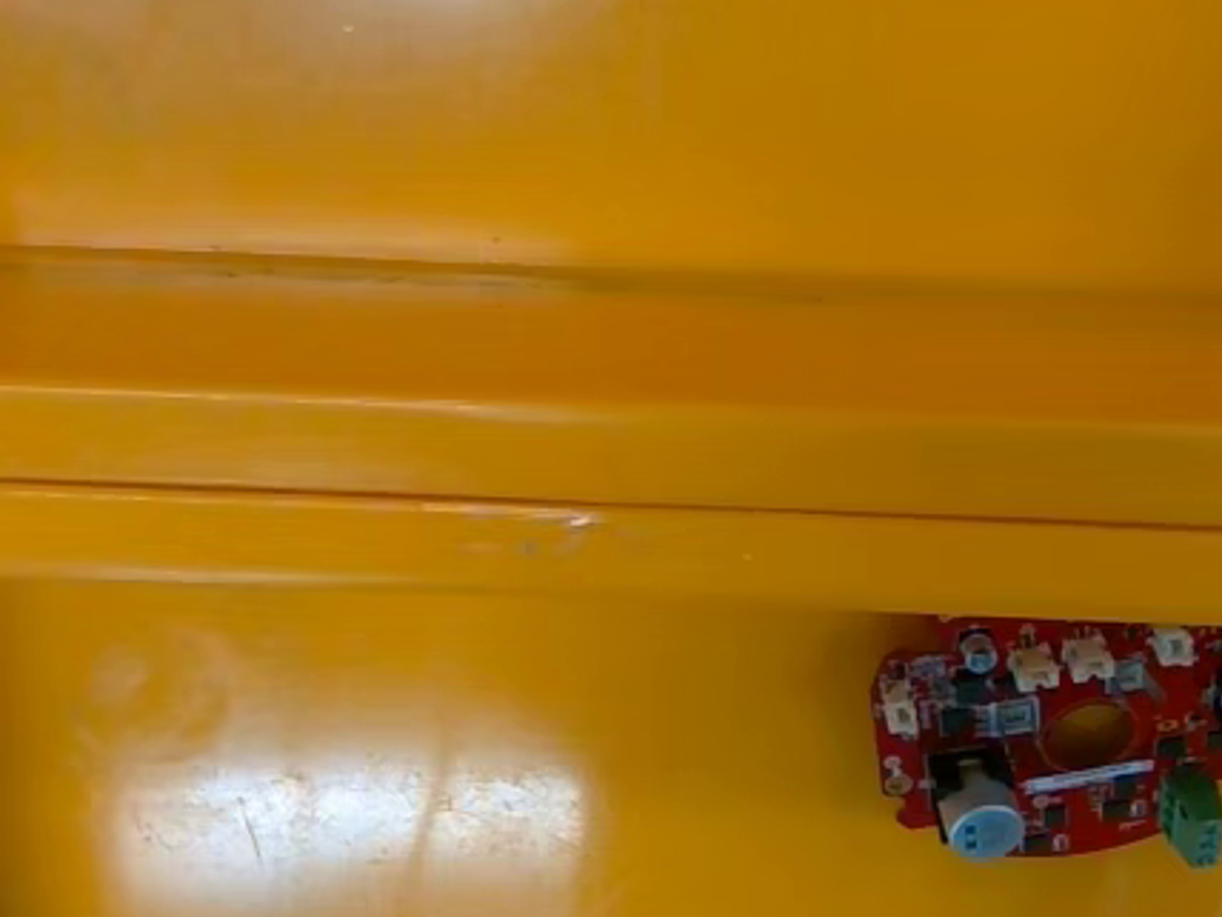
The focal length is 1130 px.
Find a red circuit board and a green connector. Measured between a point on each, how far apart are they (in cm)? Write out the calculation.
Red circuit board: pixel (1100, 761), depth ≈ 24.3 cm
Green connector: pixel (1192, 812), depth ≈ 23.6 cm
Difference across the image ≈ 1.9 cm
Depth difference = 24.3 - 23.6 = 0.7 cm
Total distance = sqrt(difference across the image^2 + depth difference^2) = sqrt(1.9^2 + 0.7^2) = 2.0 cm
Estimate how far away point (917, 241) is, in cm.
21.0
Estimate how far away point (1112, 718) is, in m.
0.238
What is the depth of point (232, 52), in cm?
19.8
